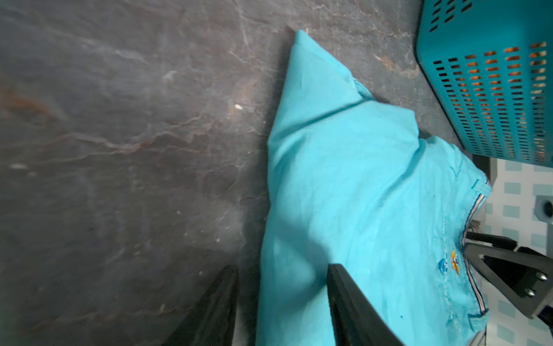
Note to self: check how much farther pixel (x=407, y=119) is from the camera than pixel (x=117, y=221). Answer in cm. Roughly is fine.
Answer:
roughly 8 cm
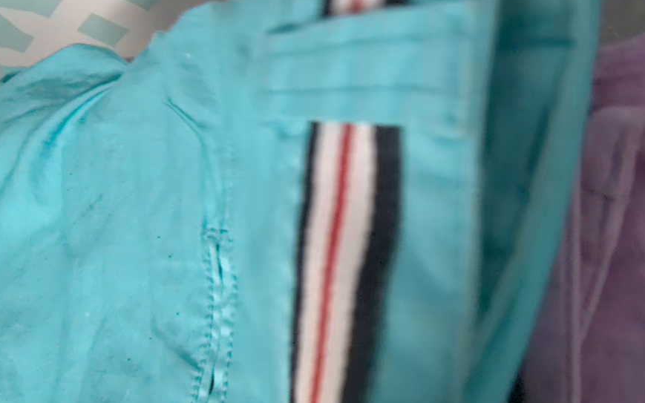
Note to self: check how much farther pixel (x=15, y=46) is from the camera than pixel (x=41, y=312). Answer in cm. Roughly is fine.
Answer:
roughly 21 cm
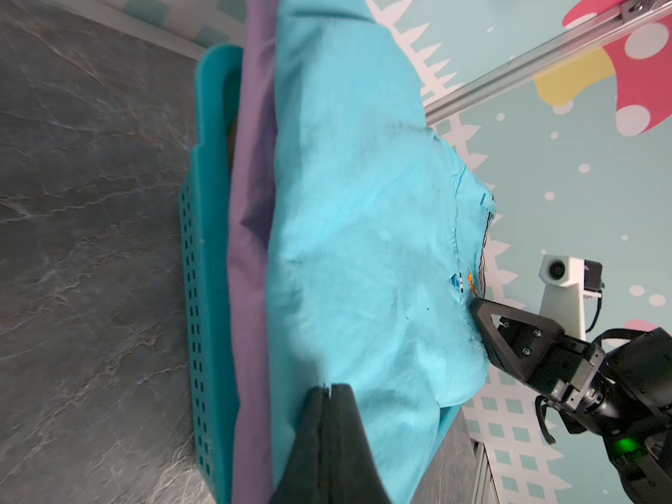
Note to self: check how much farther pixel (x=562, y=294) is from the camera than pixel (x=387, y=305). Answer in cm. Roughly is fine.
Answer:
roughly 19 cm
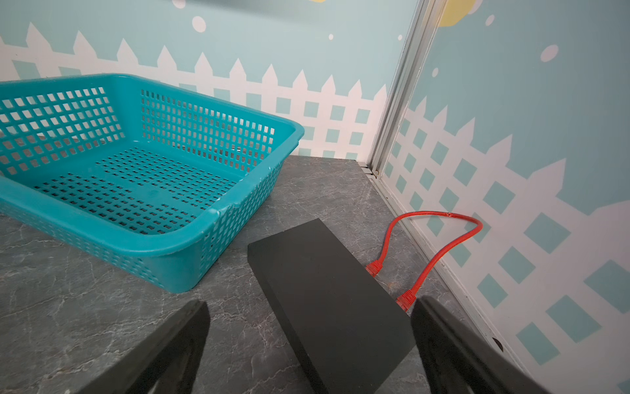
Note to self: check how much farther pixel (x=518, y=285) is from the camera than pixel (x=336, y=315). Answer in cm. Roughly is fine.
Answer:
roughly 6 cm
